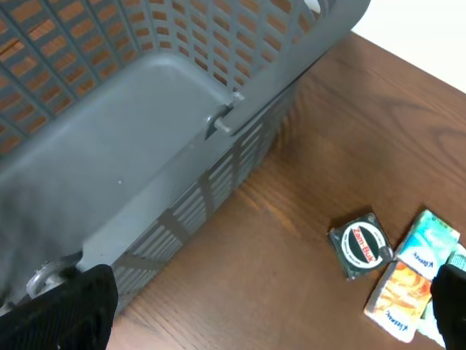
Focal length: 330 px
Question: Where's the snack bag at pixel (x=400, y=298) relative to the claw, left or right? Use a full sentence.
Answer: Horizontally, the snack bag at pixel (x=400, y=298) is offset from the gripper to the right.

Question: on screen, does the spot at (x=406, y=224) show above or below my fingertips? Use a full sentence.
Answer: In the frame, the spot at (x=406, y=224) is above the fingertips.

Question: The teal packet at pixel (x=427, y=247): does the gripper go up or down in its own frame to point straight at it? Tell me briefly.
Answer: Move down.

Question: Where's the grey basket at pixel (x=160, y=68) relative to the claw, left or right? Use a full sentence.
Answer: Horizontally, the grey basket at pixel (x=160, y=68) is offset from the gripper to the left.

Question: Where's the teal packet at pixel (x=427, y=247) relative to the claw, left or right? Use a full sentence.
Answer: Horizontally, the teal packet at pixel (x=427, y=247) is offset from the gripper to the right.

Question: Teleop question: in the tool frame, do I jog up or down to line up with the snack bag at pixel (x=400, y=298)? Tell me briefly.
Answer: You'd move down.

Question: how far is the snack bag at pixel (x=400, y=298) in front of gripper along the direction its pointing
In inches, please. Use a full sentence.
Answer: The axial distance from the jaws to the snack bag at pixel (x=400, y=298) is 7.9 in.

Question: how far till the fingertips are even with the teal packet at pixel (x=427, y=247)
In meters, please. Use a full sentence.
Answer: For the fingertips to be even with the teal packet at pixel (x=427, y=247), the arm must advance 0.246 m.

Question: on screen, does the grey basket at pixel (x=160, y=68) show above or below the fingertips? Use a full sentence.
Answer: In the image, the grey basket at pixel (x=160, y=68) is above the fingertips.

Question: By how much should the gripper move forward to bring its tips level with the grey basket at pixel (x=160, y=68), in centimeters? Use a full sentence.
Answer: Looking down the gripper's axis, the fingertips are behind the grey basket at pixel (x=160, y=68) by 41.3 cm.

